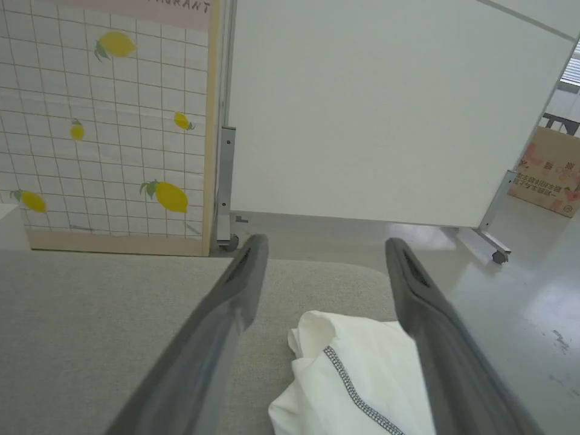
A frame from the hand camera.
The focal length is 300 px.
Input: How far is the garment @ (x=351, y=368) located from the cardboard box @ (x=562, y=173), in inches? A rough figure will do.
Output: About 95in, straight-line.
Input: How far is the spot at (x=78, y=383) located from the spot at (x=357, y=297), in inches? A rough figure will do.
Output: About 12in, straight-line.
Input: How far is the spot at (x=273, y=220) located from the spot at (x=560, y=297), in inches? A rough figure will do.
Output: About 46in, straight-line.
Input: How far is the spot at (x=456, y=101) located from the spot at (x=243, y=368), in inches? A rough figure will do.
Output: About 43in, straight-line.
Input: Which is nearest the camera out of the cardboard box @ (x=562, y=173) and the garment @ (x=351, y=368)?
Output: Looks like the garment.
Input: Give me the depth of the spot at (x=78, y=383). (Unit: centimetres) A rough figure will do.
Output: Its depth is about 23cm.
